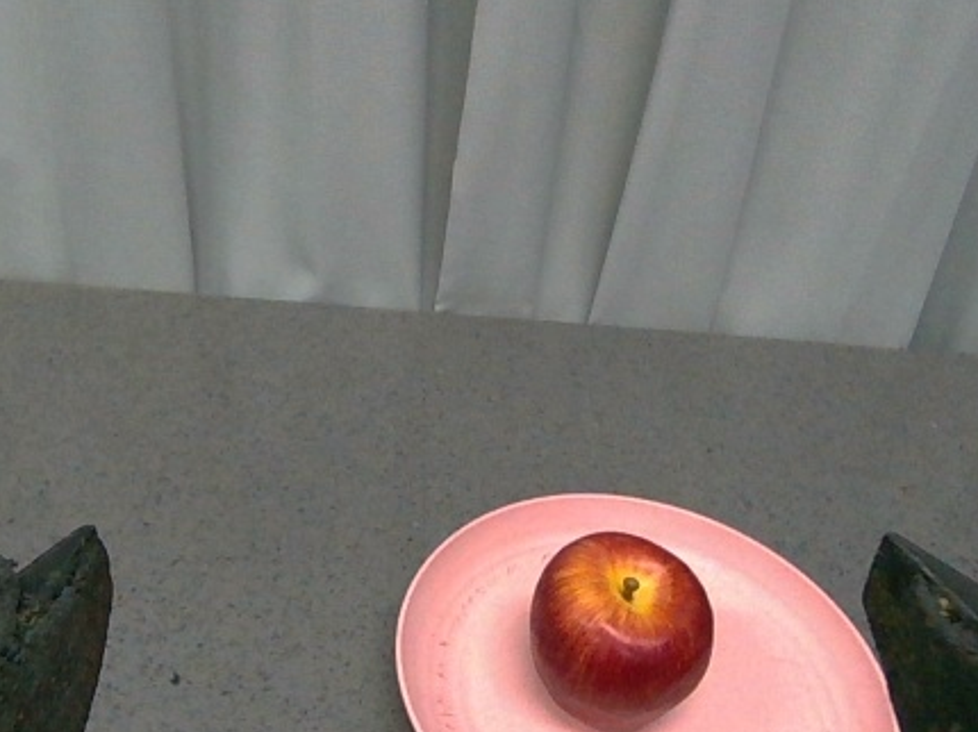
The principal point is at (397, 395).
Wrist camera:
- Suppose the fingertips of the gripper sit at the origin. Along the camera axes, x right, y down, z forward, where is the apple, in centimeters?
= 8.3, 7.2, 28.3
